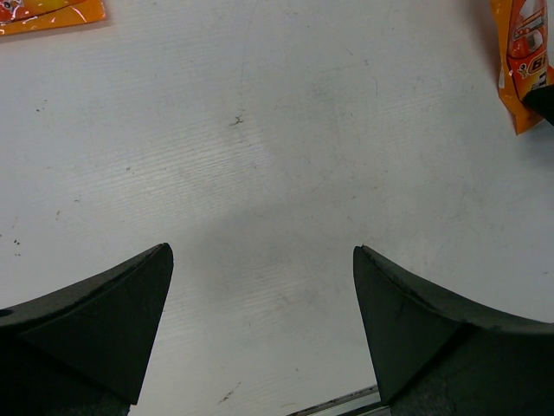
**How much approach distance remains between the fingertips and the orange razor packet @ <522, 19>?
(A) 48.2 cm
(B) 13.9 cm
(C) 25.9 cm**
C

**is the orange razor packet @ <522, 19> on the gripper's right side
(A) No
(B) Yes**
B

